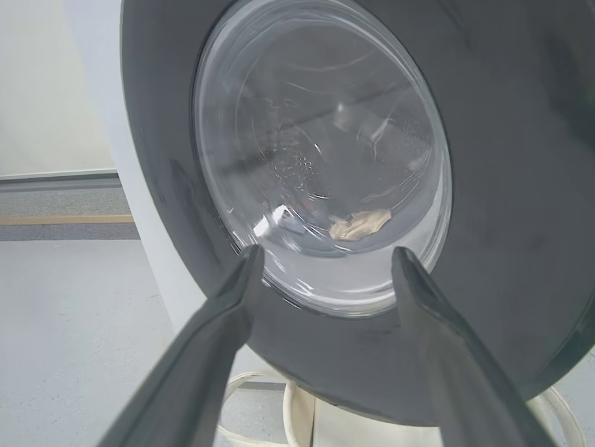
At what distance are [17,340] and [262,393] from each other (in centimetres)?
73.9

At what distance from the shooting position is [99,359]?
81.5cm

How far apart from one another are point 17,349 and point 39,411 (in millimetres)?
272

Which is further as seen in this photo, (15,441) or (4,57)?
(4,57)

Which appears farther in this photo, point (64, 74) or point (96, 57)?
point (64, 74)

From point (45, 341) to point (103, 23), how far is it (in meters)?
0.861

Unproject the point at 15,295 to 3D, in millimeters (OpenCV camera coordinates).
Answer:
(-929, 238, 1123)

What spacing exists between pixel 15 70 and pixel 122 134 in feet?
5.475

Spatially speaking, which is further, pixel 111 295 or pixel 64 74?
pixel 64 74

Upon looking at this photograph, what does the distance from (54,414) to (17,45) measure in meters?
1.648

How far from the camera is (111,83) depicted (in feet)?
1.418

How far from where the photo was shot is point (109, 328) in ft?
3.004

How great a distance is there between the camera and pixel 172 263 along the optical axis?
0.540 m

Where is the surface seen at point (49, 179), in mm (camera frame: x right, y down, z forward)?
(-1288, -225, 1812)

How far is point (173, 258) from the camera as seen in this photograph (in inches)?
21.03

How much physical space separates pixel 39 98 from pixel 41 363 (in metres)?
1.373

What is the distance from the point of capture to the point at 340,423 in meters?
0.463

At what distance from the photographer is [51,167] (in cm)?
180.2

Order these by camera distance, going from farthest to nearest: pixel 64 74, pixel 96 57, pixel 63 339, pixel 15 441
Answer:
1. pixel 64 74
2. pixel 63 339
3. pixel 15 441
4. pixel 96 57

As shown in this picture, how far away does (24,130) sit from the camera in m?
1.734

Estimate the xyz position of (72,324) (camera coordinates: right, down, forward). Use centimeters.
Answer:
(-63.4, 28.8, 95.2)

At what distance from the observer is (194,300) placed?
55.8cm

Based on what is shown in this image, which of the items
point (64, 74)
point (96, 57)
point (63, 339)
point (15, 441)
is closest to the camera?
point (96, 57)
